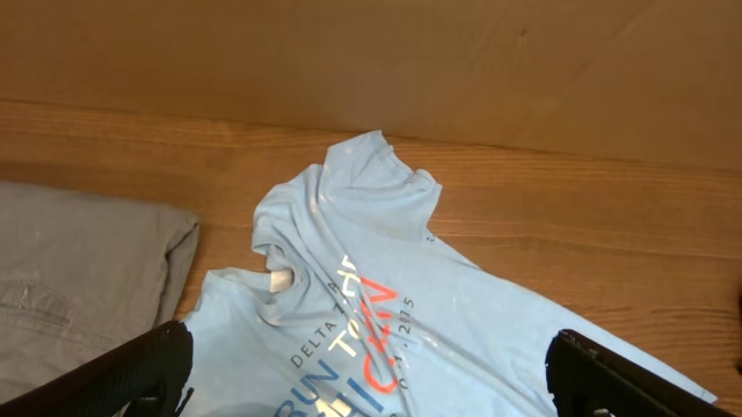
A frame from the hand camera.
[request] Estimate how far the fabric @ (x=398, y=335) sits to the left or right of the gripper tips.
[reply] Right by 3.3 centimeters
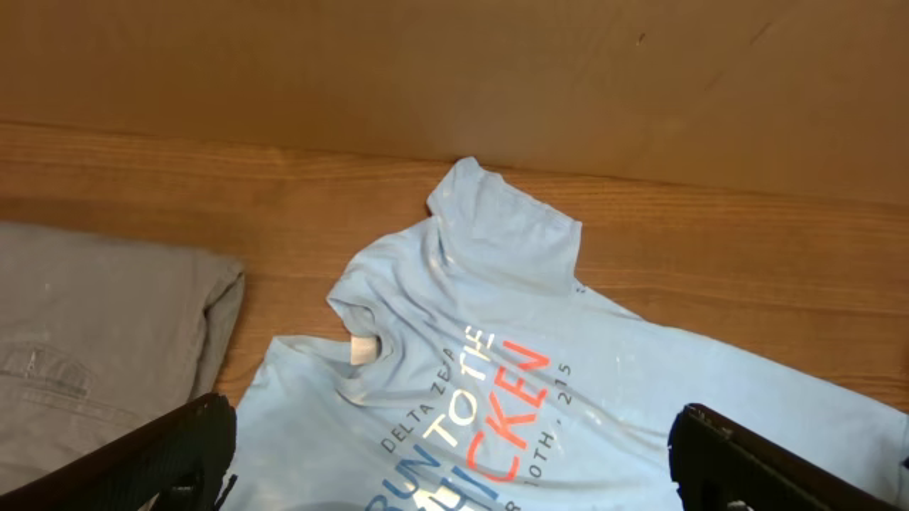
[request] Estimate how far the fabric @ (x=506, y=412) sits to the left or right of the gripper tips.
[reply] Right by 5.3 centimeters
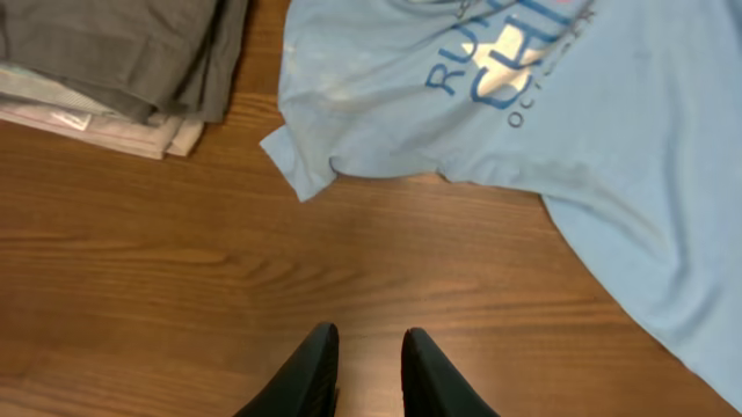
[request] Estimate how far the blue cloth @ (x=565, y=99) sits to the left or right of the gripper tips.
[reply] Right by 17.8 centimeters
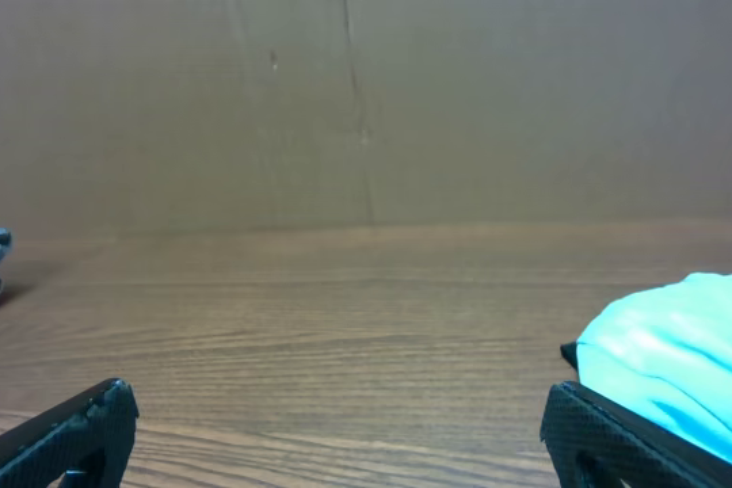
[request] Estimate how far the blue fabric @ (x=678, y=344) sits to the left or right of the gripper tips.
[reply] Right by 23.9 centimeters
